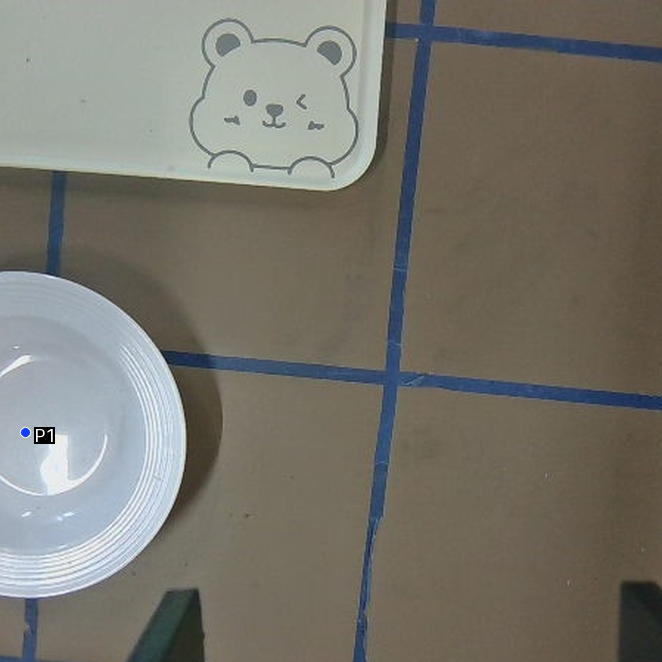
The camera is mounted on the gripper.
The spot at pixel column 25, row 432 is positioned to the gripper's left.
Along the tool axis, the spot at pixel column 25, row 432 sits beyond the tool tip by 0.327 m.
